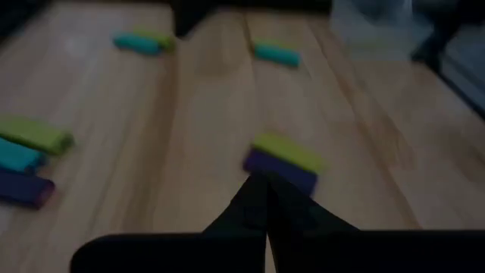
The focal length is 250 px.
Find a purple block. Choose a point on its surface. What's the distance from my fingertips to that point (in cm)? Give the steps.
Where the fingertips would meet: pixel (266, 181), depth ≈ 11.0 cm
Purple block: pixel (261, 162), depth ≈ 25.3 cm
Ahead = object depth − fingertip depth = 25.3 − 11.0 = 14.3 cm
Right of the fingertips ≈ 0.8 cm
Down from the fingertips ≈ 0.5 cm
Total distance = √(ahead² + right² + down²) = √(14.3² + 0.8² + 0.5²) = 14.3 cm
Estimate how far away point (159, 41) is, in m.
0.395
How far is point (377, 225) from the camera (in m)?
0.233
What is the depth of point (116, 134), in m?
0.277
